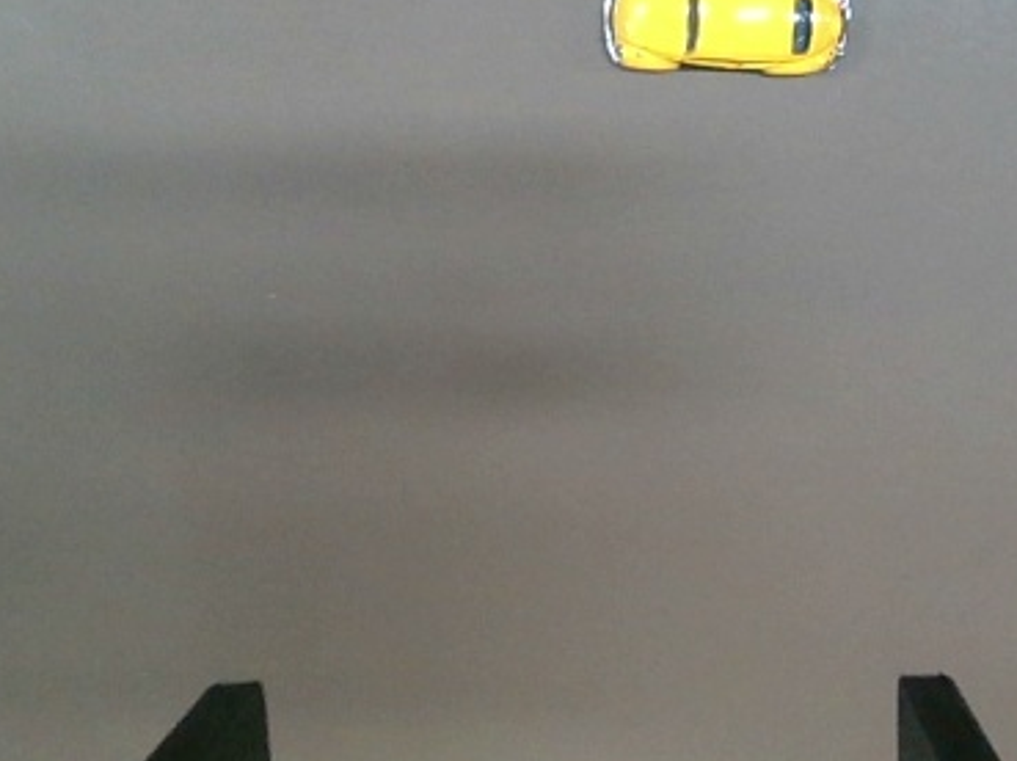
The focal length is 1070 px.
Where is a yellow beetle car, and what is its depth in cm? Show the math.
Position in the image: (775, 23)
Edges: (604, 15), (846, 25)
Apparent span = √((846 - 604)² + (25 - 15)²) = 242 px
True span ≈ 11.0 cm
Distance from the camera = focal length × true span / apparent span = 1070 × 11.0 / 242 = 48.6 cm
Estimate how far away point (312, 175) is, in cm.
53.2
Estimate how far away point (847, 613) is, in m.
0.58
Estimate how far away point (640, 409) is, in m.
0.56
